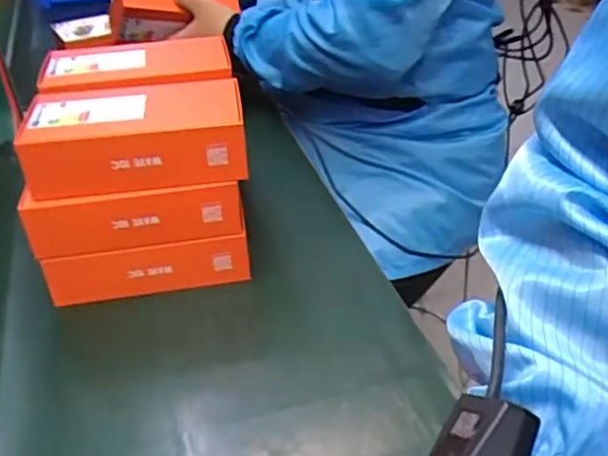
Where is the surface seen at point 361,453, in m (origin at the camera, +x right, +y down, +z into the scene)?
(0.041, 0.163, 0.471)

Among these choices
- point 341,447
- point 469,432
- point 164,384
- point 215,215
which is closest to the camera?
point 469,432

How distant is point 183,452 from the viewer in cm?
47.5

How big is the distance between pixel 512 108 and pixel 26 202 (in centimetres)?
76.6

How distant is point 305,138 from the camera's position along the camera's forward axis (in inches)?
36.86

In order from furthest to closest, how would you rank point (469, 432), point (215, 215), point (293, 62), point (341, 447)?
point (293, 62), point (215, 215), point (341, 447), point (469, 432)

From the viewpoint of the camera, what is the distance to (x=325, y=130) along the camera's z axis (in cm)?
95.0

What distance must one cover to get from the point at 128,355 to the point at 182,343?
0.046 m

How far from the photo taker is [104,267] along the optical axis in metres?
0.593

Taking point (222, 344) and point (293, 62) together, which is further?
point (293, 62)

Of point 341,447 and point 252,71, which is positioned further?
point 252,71

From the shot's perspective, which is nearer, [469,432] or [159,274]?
[469,432]

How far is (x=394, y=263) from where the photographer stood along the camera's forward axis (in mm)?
911

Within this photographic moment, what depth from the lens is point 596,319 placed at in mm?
266

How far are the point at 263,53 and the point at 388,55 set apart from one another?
7.07 inches

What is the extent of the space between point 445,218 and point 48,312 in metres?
0.566

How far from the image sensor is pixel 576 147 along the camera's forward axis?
0.281 meters

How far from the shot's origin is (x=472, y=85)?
953 mm

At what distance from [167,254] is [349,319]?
0.581 feet

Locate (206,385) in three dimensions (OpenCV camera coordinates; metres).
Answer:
(-0.078, 0.126, 0.523)

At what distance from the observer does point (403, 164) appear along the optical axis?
942 mm

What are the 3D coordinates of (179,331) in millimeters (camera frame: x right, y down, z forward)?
(-110, 92, 577)

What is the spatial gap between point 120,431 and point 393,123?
606 millimetres
